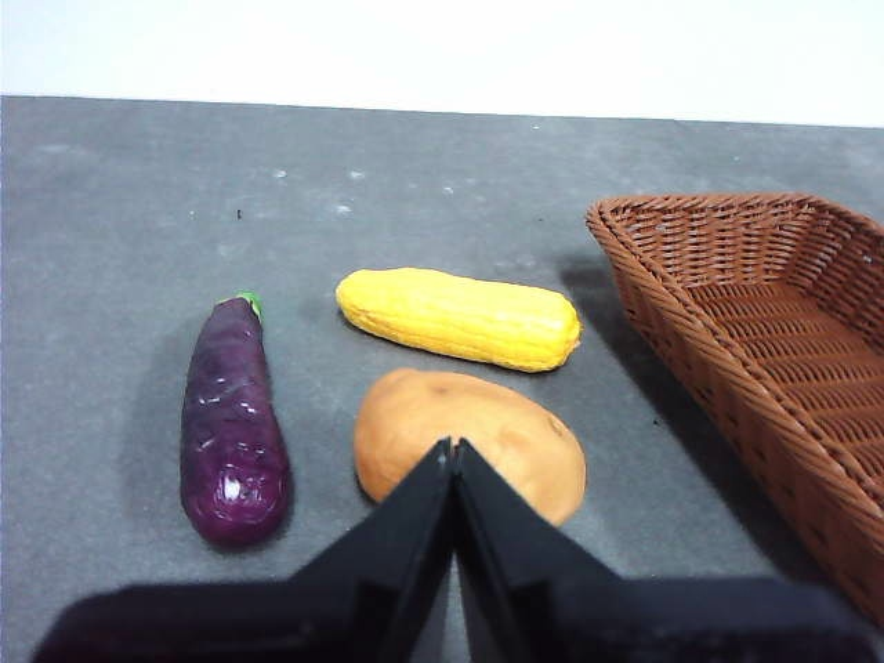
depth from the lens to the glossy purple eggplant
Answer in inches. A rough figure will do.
10 inches
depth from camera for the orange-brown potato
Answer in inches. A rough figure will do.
9 inches
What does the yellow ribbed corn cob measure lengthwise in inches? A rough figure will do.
5 inches
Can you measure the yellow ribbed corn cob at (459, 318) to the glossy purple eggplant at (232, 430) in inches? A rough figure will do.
5 inches
